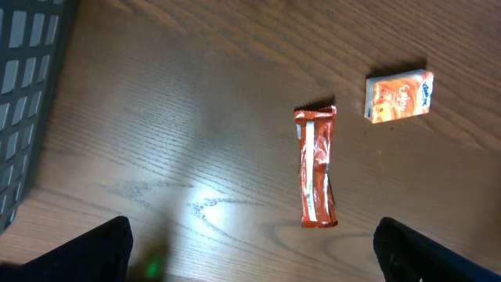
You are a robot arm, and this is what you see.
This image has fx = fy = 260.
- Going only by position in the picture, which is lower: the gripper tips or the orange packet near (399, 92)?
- the gripper tips
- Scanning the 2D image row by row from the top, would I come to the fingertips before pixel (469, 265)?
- yes
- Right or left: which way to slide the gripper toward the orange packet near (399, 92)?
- right
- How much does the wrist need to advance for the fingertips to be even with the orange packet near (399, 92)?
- 221 mm
